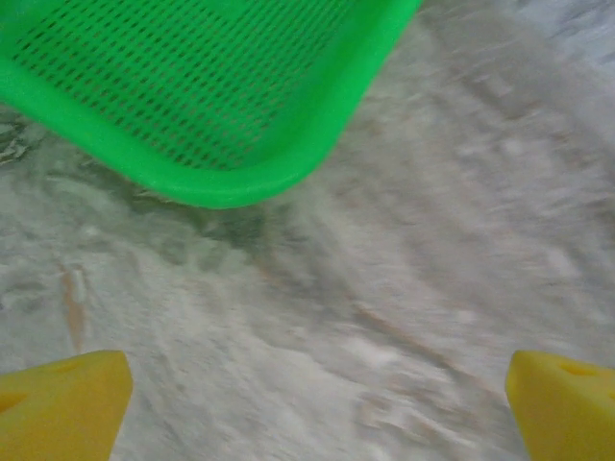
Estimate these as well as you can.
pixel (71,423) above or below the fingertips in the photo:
below
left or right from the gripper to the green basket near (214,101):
left
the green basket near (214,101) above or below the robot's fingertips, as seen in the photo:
above
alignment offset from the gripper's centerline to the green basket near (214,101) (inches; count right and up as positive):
(-2.9, 1.5)
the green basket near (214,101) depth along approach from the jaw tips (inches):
8.5
